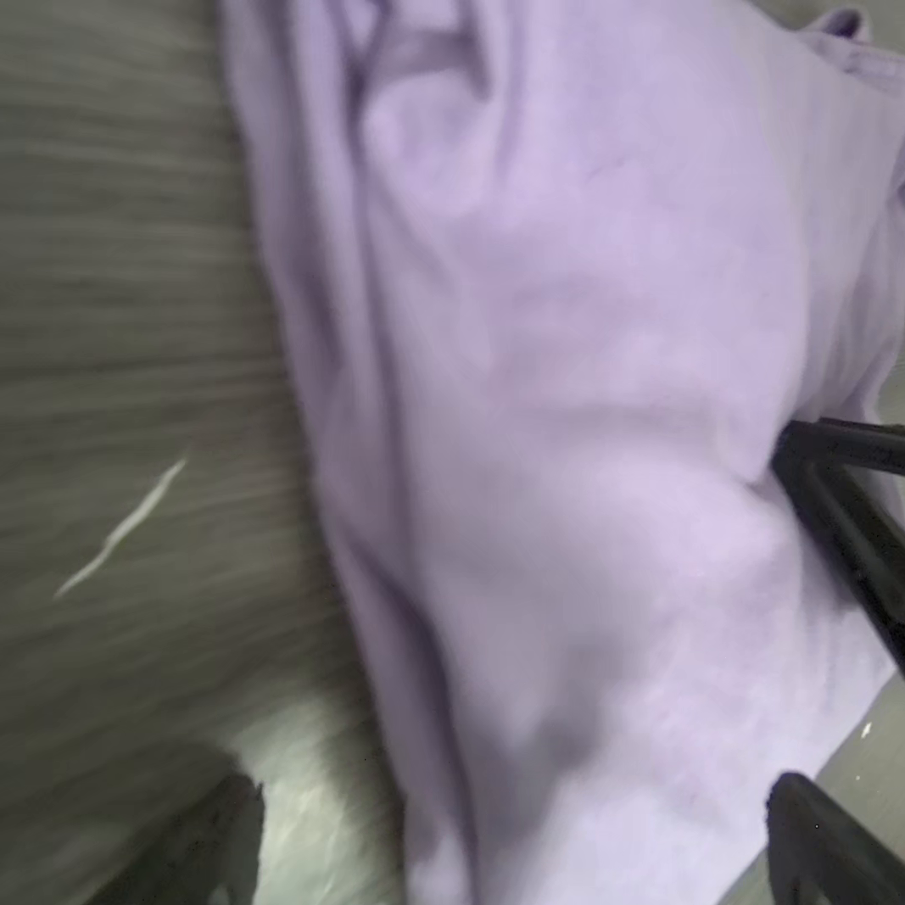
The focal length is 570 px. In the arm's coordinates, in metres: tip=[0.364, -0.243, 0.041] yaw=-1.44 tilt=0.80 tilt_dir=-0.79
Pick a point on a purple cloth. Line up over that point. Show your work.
Purple cloth: pixel (585, 206)
Where the gripper would land: (416, 754)
Gap right in the image ≈ 0.015 m
Gap up in the image ≈ 0.096 m
Image right, in the arm's axes = (cos(yaw), sin(yaw)) = (cos(-1.44), sin(-1.44)) = (0.130, -0.991)
Image up, in the arm's axes = (-sin(yaw), cos(yaw)) = (0.991, 0.130)
Move = gap right × image right + gap up × image up = 0.015 × (0.130, -0.991) + 0.096 × (0.991, 0.130) = (0.097, -0.002) m
Target = tip + move = (0.364, -0.243) + (0.097, -0.002) = (0.461, -0.245) m
Length of the move = √(0.097² + (-0.002)²) = 0.097 m
Already lined up (within 0.02 m)? 0.097 ≥ 0.02, so no
